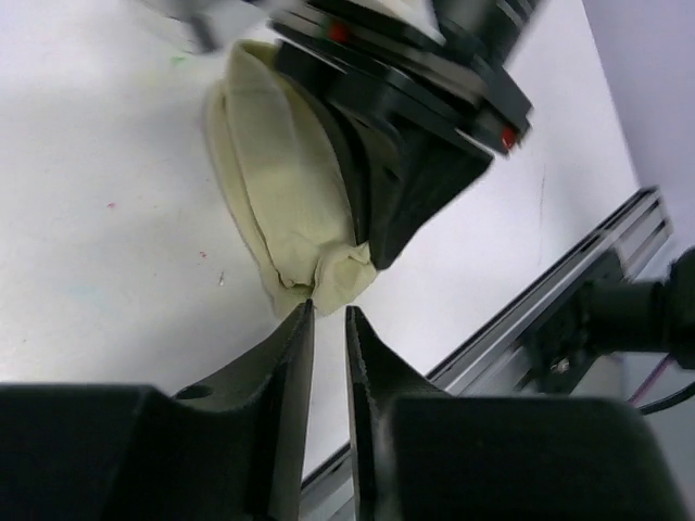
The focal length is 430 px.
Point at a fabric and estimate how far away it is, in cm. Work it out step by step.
Position in the image: (274, 157)
Endpoints: (231, 54), (334, 311)
Span in the image = √((334 - 231)² + (311 - 54)²) = 277 px
Actual span ≈ 13.3 cm
Depth = focal length · actual span / span in the image = 430 · 13.3 / 277 = 20.6 cm
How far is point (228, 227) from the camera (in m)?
0.21
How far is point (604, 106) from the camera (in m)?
0.51
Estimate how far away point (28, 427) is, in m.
0.03
